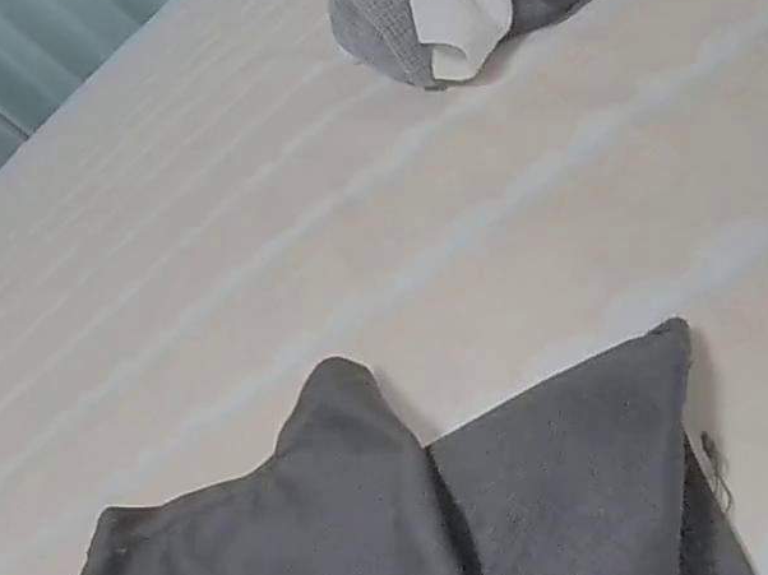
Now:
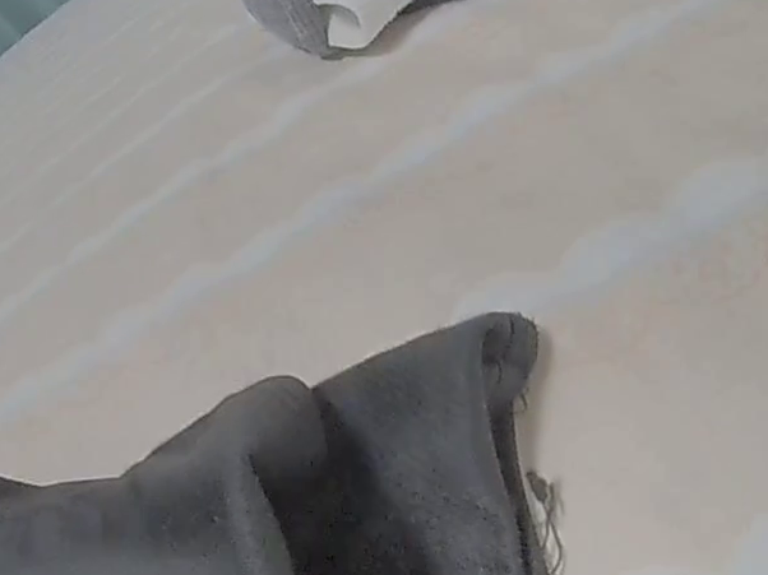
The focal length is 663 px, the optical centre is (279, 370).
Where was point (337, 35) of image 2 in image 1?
[442, 68]
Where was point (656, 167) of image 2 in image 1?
[758, 175]
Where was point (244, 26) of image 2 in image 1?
[338, 61]
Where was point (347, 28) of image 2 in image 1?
[453, 62]
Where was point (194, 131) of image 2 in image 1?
[314, 167]
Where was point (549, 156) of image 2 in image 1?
[664, 171]
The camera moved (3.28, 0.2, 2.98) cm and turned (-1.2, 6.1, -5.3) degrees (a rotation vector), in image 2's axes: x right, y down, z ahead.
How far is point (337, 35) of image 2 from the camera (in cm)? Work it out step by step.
Same point in image 1: (442, 68)
Lens distortion: too large to triangulate
Estimated depth ≈ 25.8 cm
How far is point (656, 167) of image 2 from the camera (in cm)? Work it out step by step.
Same point in image 1: (758, 175)
Lens distortion: too large to triangulate
Estimated depth ≈ 14.3 cm
